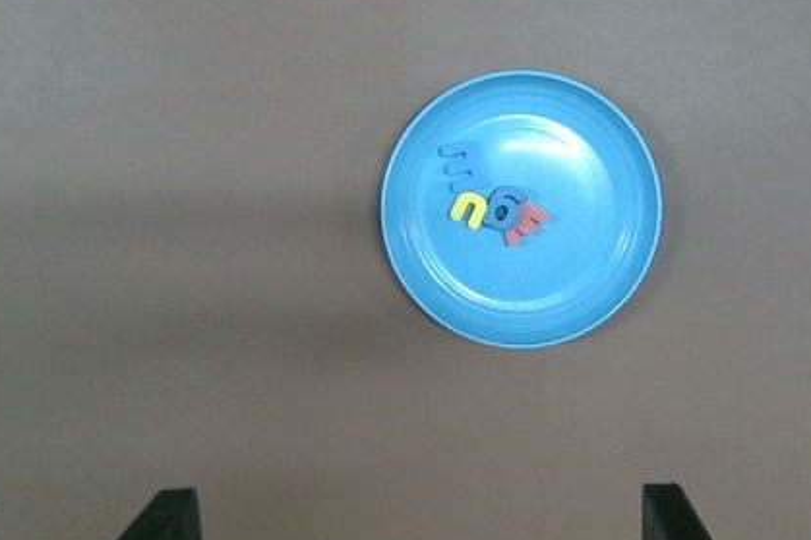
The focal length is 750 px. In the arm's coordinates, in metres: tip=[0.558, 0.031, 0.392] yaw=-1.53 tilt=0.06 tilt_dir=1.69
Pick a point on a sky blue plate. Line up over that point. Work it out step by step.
Sky blue plate: at (521, 192)
Going straight down, the gripper lands at: (485, 241)
Offset right in the image ≈ 0.026 m
Offset up in the image ≈ 0.035 m
Image right, in the arm's axes = (cos(yaw), sin(yaw)) = (cos(-1.53), sin(-1.53)) = (0.041, -0.999)
Image up, in the arm's axes = (-sin(yaw), cos(yaw)) = (0.999, 0.041)
Move = offset right × image right + offset up × image up = 0.026 × (0.041, -0.999) + 0.035 × (0.999, 0.041) = (0.036, -0.025) m
Target = tip + move = (0.558, 0.031) + (0.036, -0.025) = (0.594, 0.006) m
Distance to move = √(0.036² + (-0.025)²) = 0.044 m
Lined up before the move (within 0.02 m)? 0.044 ≥ 0.02, so no
